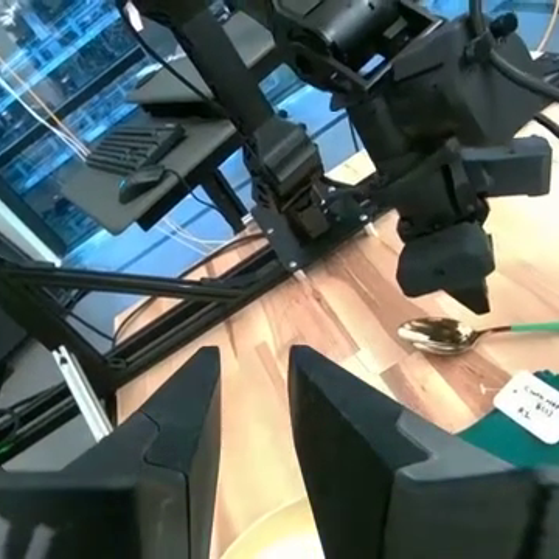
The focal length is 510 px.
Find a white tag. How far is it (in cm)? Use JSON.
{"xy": [534, 404], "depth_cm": 37.5}
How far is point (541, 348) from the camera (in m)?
0.419
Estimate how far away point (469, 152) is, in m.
0.369
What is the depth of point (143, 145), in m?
1.258
